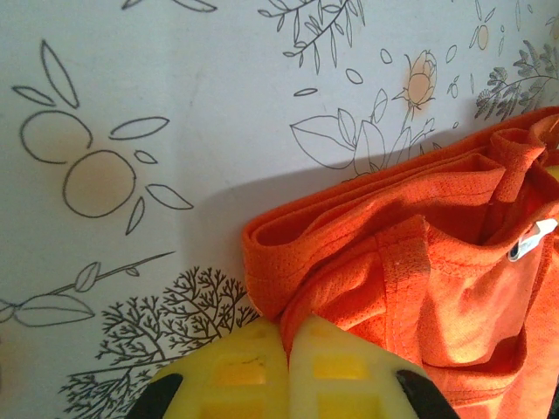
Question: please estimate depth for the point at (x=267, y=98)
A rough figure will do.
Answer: The point at (x=267, y=98) sits about 8 centimetres away.

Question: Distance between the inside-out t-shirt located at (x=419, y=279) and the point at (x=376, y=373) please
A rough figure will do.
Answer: Straight line: 4 centimetres.

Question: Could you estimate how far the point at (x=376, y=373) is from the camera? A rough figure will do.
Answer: About 6 centimetres.

